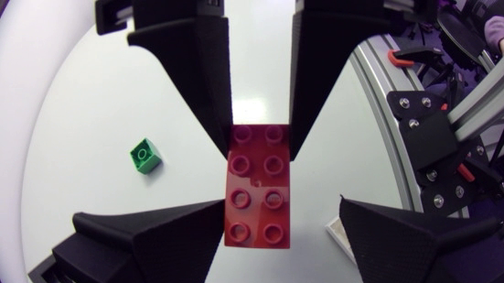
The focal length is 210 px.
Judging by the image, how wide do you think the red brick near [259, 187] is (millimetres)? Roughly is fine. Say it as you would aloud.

Thirty millimetres

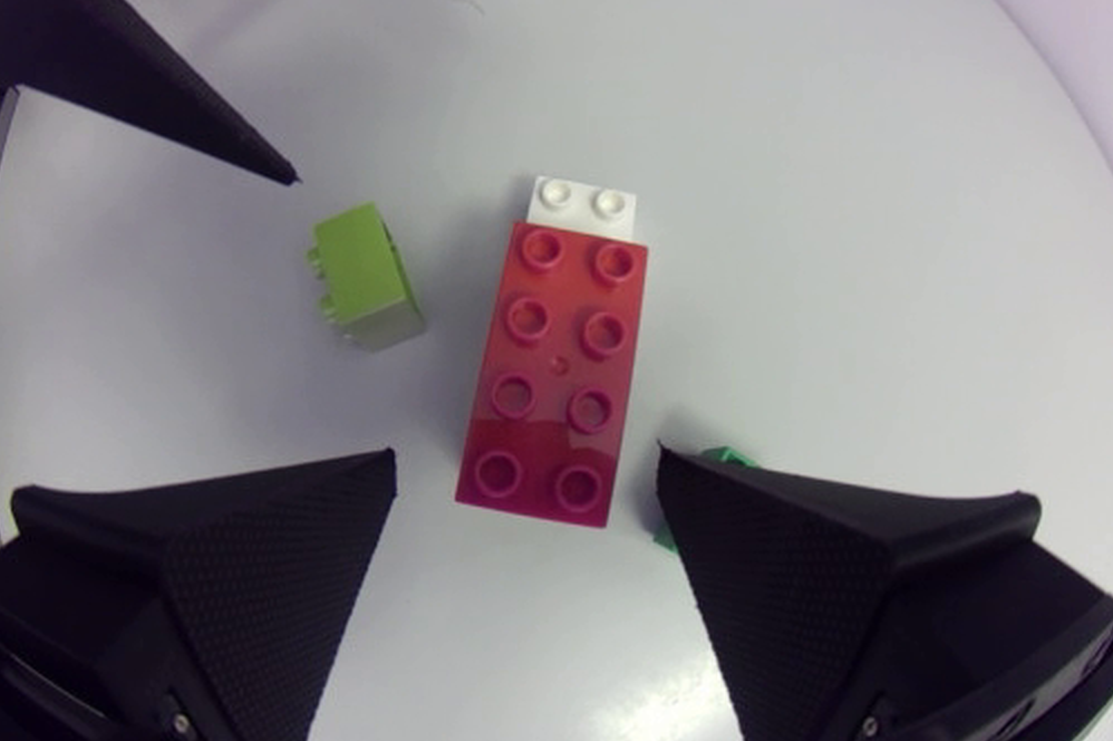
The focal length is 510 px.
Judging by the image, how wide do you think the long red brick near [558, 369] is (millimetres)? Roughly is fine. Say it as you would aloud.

Thirty-three millimetres

